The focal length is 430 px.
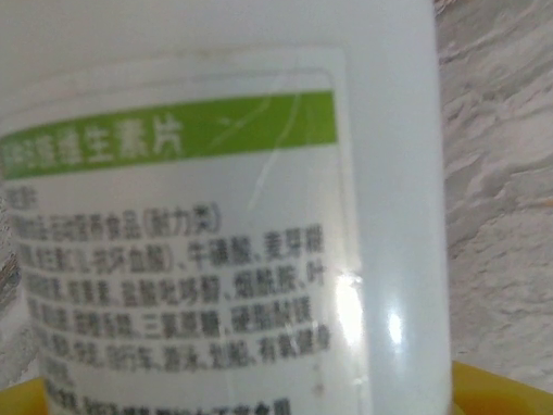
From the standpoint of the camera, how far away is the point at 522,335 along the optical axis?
13.5 cm

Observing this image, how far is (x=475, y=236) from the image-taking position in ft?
0.456

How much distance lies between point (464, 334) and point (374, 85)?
0.393ft

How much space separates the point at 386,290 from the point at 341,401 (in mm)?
13

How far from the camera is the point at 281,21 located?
0.043 meters

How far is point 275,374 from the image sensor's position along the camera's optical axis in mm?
45

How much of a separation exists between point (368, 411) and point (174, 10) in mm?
48

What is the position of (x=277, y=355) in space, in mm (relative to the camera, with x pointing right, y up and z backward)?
(0, -16, -45)

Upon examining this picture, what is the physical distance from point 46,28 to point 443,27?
13.2 centimetres

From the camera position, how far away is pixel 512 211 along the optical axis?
13.5 centimetres

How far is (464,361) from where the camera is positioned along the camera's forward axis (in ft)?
0.461

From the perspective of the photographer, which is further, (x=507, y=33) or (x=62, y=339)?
(x=507, y=33)

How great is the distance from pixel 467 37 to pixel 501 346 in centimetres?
10.0

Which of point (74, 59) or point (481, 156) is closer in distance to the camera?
point (74, 59)

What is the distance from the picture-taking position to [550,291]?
132 millimetres

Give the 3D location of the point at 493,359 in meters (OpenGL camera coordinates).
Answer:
(0.070, -0.049, -0.138)

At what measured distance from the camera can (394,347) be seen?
51 mm

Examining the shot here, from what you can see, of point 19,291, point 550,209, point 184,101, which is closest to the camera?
point 184,101

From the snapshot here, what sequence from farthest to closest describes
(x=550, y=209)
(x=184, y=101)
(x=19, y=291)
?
(x=19, y=291)
(x=550, y=209)
(x=184, y=101)

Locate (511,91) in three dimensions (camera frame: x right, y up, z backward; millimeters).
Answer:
(74, 37, -135)

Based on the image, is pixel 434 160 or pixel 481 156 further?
pixel 481 156

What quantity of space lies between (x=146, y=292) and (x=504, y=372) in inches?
5.29

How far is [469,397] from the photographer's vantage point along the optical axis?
69mm
